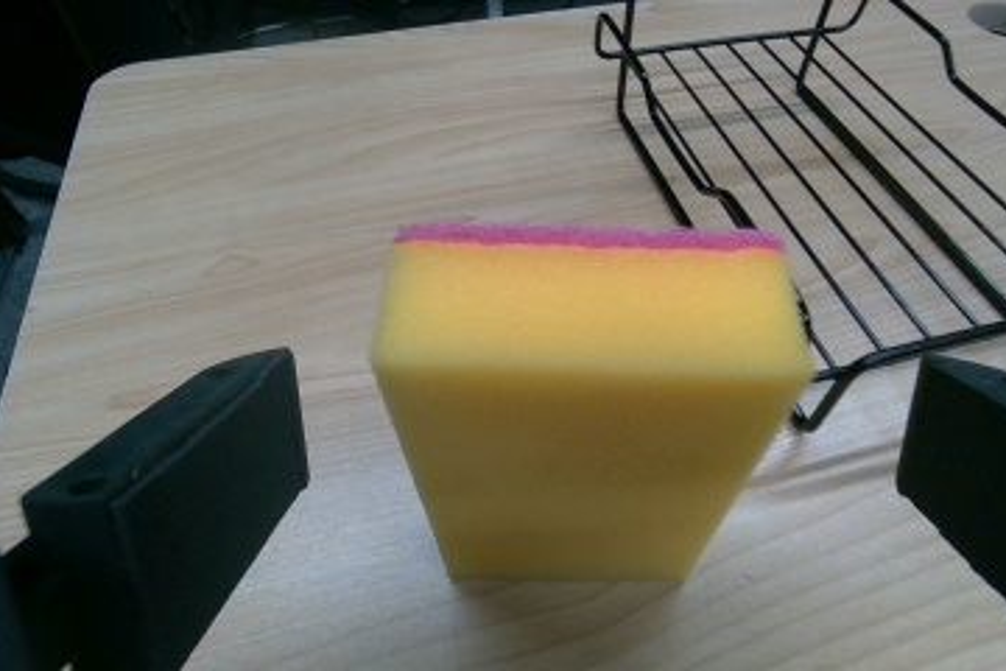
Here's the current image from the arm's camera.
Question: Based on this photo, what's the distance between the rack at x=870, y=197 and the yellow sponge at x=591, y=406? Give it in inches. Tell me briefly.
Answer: Close to 9.6 inches.

